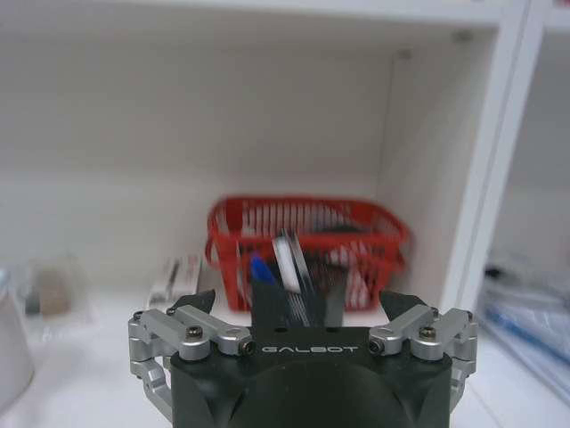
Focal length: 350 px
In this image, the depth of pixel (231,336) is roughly 12.2cm.
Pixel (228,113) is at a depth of 51.7cm.
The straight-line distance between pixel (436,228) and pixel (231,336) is 31.8cm.
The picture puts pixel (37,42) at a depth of 47.1cm.
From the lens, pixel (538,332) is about 37.5cm away.
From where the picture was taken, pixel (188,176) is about 54.4cm away.
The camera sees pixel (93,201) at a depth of 54.7cm.
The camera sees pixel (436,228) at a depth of 37.8cm.
